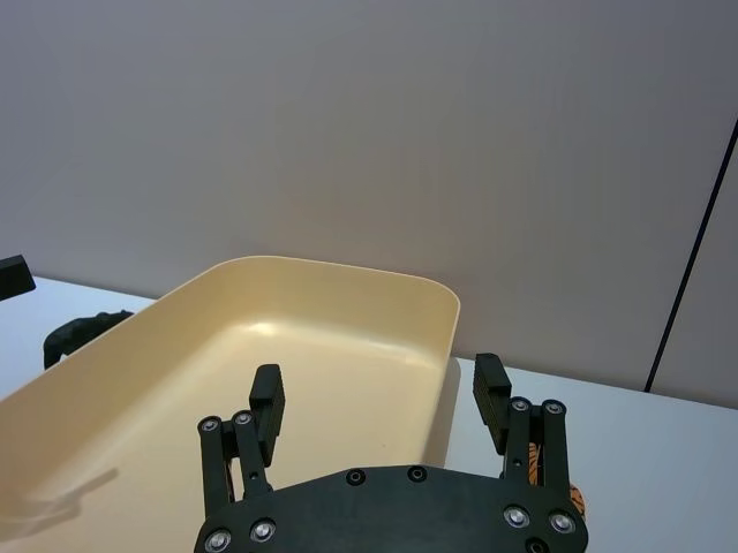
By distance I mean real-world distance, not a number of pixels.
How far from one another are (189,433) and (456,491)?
0.996ft

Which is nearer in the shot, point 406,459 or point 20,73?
point 406,459

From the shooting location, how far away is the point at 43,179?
1.733 feet

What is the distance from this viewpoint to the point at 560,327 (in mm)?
417

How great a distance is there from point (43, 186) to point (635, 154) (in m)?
0.617

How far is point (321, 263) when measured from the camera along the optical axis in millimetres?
459

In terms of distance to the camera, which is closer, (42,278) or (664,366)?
(664,366)

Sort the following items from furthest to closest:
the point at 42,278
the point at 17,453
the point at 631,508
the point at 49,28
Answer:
the point at 42,278, the point at 49,28, the point at 631,508, the point at 17,453

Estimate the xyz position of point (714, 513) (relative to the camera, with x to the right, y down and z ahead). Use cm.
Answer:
(23.4, 16.0, 30.4)

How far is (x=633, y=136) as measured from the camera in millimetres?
328

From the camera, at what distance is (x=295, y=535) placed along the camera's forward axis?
0.331 feet

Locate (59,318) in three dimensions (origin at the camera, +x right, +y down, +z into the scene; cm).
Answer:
(-35.3, 4.8, 51.6)

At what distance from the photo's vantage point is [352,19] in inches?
13.87

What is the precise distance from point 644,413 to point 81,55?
0.619 meters

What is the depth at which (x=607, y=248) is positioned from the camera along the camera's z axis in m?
0.372

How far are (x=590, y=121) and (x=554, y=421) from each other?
268 millimetres

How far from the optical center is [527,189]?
1.217 feet

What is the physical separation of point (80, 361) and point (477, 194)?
0.332m

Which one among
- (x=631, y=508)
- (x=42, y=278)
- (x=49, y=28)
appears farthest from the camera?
(x=42, y=278)

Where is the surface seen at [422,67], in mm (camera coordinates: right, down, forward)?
(43, -164, 353)

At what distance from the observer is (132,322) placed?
0.360 meters

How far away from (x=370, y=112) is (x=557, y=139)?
5.94 inches
